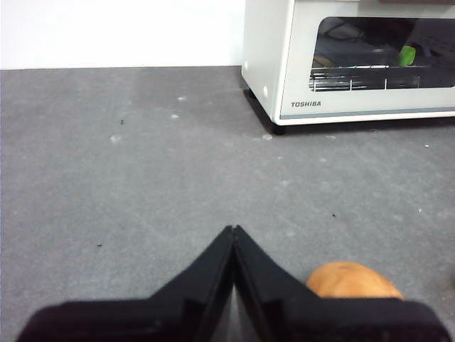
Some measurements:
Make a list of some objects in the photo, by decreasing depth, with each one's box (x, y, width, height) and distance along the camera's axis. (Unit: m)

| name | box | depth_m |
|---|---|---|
| white toaster oven | [242, 0, 213, 126] | 0.390 |
| orange round object | [306, 261, 98, 39] | 0.194 |

